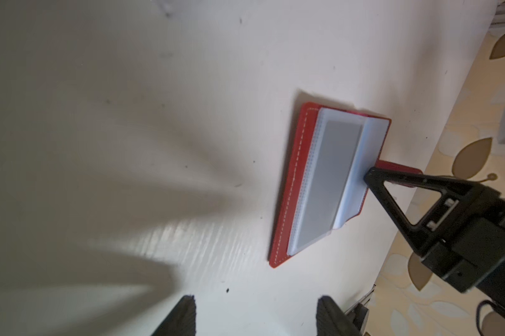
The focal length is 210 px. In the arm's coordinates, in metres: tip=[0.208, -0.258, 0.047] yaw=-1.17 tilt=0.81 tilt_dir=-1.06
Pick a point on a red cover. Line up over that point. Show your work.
Red cover: at (309, 110)
Going straight down, the gripper lands at: (216, 270)
Offset right in the picture ≈ 0.054 m
Offset up in the picture ≈ 0.075 m
Picture right, in the arm's axes = (cos(yaw), sin(yaw)) = (cos(-1.17), sin(-1.17)) = (0.390, -0.921)
Picture up, in the arm's axes = (-sin(yaw), cos(yaw)) = (0.921, 0.390)
Move = offset right × picture right + offset up × picture up = 0.054 × (0.390, -0.921) + 0.075 × (0.921, 0.390) = (0.090, -0.020) m
Target = tip + move = (0.208, -0.258) + (0.090, -0.020) = (0.298, -0.278) m
Distance to move = √(0.090² + (-0.020)²) = 0.092 m
Lined up to begin with (within 0.02 m)? 0.092 ≥ 0.02, so no
